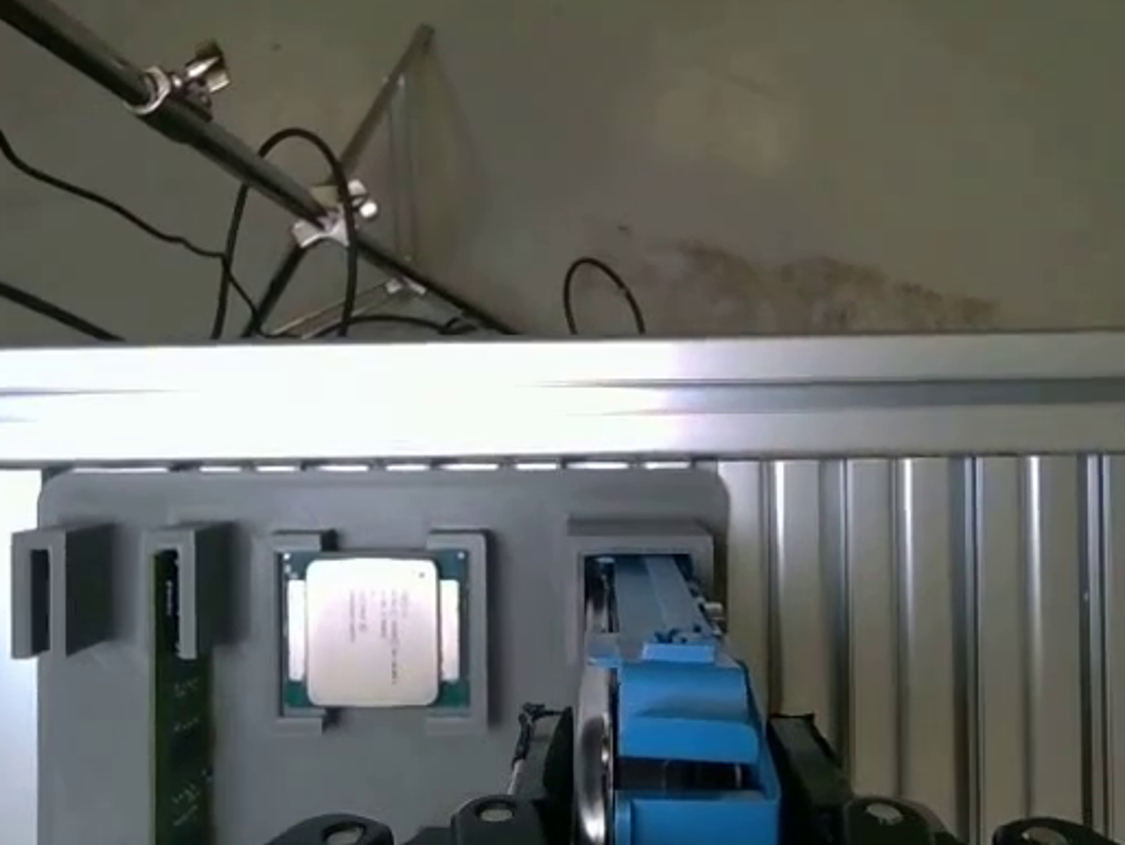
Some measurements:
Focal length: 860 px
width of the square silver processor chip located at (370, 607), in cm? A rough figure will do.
4

